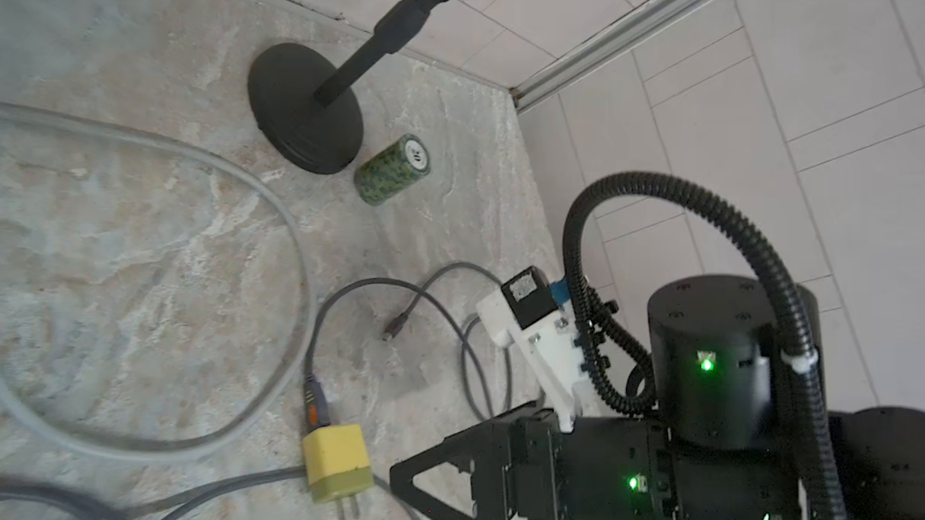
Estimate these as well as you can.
[INFO] width across the yellow charger block (cm): 4.3
[INFO] the yellow charger block at (334, 449) / the green can at (400, 164) distance (cm): 22.4
[INFO] farther one between the black round-based stand at (314, 132) and the yellow charger block: black round-based stand
[INFO] sensor-to-green can distance (cm): 44.5
